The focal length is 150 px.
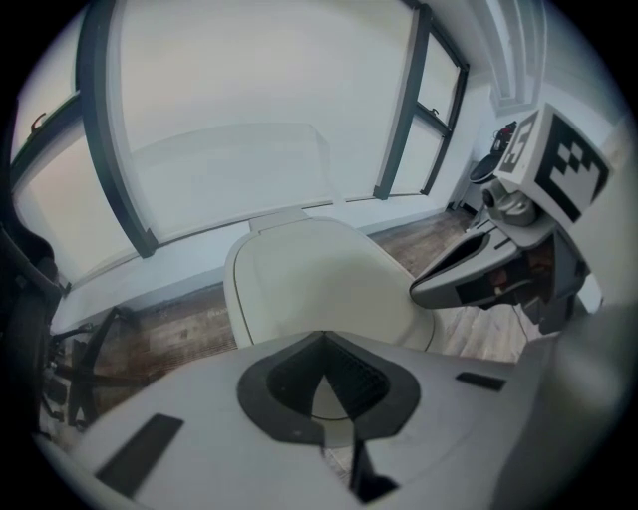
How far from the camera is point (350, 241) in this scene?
19.9 centimetres

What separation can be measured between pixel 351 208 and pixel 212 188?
2.826 feet

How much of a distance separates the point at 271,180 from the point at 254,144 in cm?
21.1

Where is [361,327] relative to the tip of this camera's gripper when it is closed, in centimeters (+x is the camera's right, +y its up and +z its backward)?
(3.0, -1.4, -2.1)

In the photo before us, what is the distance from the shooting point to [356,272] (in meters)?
0.163

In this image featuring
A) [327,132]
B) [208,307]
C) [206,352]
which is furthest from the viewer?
[327,132]

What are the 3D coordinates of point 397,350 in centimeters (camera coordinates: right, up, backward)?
(4.2, -5.2, -6.9)

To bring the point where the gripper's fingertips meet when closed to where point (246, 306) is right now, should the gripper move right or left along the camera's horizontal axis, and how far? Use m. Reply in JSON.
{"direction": "left", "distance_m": 0.078}

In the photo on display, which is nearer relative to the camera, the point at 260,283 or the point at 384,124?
the point at 260,283

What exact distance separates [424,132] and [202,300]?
207.1cm

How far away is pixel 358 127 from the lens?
772 millimetres

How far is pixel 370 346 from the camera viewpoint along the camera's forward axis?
0.079 meters

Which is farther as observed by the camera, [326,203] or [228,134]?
[326,203]

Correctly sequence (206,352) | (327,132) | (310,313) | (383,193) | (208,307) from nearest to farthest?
(310,313), (206,352), (208,307), (327,132), (383,193)

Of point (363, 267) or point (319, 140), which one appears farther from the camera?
point (319, 140)

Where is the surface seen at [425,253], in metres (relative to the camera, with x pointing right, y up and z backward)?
(0.727, 0.015, -0.927)

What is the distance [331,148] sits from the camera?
0.803 metres

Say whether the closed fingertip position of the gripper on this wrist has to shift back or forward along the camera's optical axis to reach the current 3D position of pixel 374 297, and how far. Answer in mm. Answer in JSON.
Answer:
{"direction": "forward", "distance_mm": 38}

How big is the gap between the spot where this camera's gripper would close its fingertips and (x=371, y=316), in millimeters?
49

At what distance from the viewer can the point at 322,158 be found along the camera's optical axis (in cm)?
82.1

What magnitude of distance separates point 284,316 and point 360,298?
0.250 feet

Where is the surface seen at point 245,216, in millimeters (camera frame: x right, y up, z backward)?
(-435, 226, -799)

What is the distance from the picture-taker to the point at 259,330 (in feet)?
0.391

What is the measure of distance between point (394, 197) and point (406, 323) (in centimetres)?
152.4

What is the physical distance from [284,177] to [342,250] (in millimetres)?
782

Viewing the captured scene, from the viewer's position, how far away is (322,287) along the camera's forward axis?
150mm

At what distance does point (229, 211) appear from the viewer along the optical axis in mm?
747
